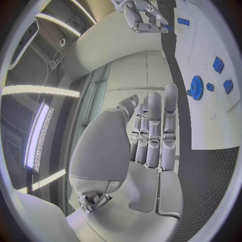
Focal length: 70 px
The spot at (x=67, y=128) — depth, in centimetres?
154.5 centimetres

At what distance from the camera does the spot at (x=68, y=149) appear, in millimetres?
1480 millimetres

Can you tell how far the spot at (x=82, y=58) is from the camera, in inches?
43.2 inches

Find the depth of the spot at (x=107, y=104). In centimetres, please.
121.3 centimetres

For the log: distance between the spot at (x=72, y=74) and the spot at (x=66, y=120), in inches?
42.1 inches

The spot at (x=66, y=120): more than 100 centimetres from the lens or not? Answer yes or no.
yes

